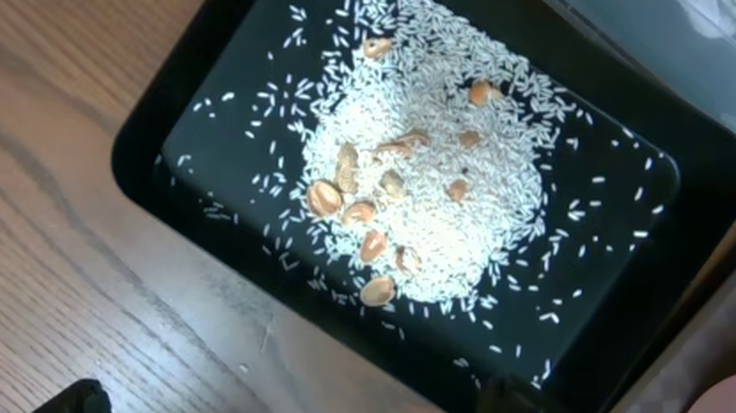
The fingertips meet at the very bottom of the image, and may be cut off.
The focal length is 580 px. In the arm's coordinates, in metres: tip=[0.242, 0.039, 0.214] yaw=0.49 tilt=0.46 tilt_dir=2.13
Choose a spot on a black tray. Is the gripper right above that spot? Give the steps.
Black tray: at (614, 328)
Going straight down, the gripper lands at: (300, 268)
Error right in the picture ≈ 0.165 m
Error up in the picture ≈ -0.028 m
Picture right, in the arm's axes = (cos(yaw), sin(yaw)) = (cos(0.49), sin(0.49)) = (0.882, 0.471)
Picture up, in the arm's axes = (-sin(yaw), cos(yaw)) = (-0.471, 0.882)
Move = error right × picture right + error up × picture up = 0.165 × (0.882, 0.471) + (-0.028) × (-0.471, 0.882) = (0.159, 0.053) m
Goal = tip + move = (0.242, 0.039) + (0.159, 0.053) = (0.401, 0.092) m
Length of the move = √(0.159² + 0.053²) = 0.168 m
Lined up (within 0.02 m)? 0.168 ≥ 0.02, so no
